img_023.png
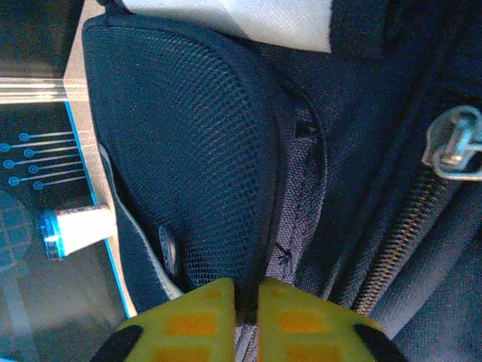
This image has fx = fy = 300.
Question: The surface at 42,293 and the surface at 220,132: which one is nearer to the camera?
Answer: the surface at 220,132

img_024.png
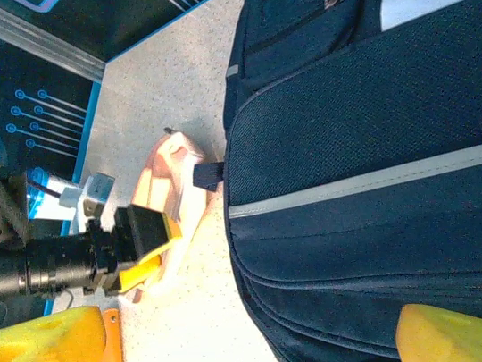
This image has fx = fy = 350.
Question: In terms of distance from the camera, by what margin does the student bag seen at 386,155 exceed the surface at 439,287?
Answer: 31 mm

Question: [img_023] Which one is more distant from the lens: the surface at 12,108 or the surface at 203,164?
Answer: the surface at 12,108

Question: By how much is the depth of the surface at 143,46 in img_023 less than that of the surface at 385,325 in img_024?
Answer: 47 mm

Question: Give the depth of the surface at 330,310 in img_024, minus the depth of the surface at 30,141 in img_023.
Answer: -449 mm

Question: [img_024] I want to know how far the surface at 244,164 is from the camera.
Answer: 260 mm

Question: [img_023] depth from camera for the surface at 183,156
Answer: 113 mm

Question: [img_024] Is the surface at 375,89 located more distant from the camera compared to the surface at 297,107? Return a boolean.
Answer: false

